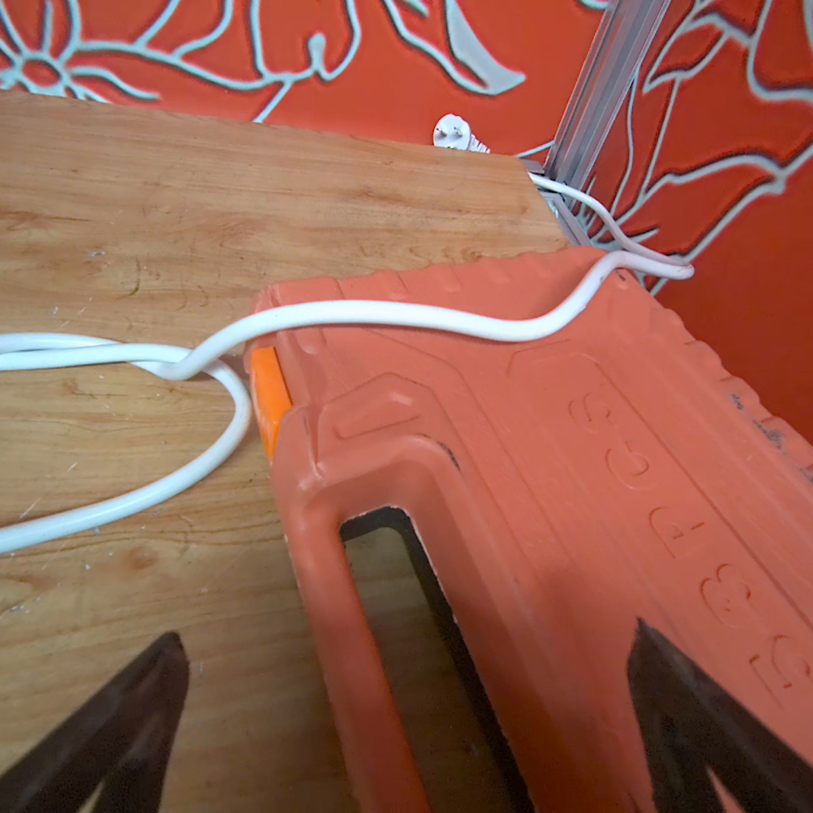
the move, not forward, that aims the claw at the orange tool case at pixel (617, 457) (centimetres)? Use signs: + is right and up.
[6.9, 0.2]
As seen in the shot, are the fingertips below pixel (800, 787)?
no
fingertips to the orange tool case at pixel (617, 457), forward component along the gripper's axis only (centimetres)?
6.7
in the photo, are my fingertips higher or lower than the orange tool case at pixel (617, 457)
lower
